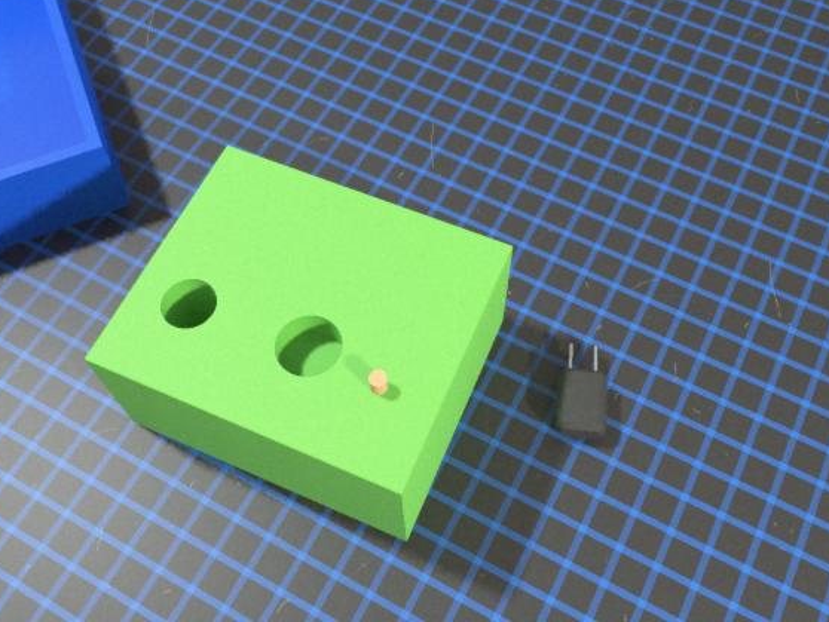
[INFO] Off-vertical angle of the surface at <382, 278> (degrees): 90
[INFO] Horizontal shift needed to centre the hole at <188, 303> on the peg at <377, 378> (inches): 4
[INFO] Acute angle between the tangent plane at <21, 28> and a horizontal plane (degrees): 0
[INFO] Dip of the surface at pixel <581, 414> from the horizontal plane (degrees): 1
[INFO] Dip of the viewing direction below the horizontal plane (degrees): 63
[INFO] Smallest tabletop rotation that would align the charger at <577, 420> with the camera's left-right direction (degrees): 83
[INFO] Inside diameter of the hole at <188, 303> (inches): 1
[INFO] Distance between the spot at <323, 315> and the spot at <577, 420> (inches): 5
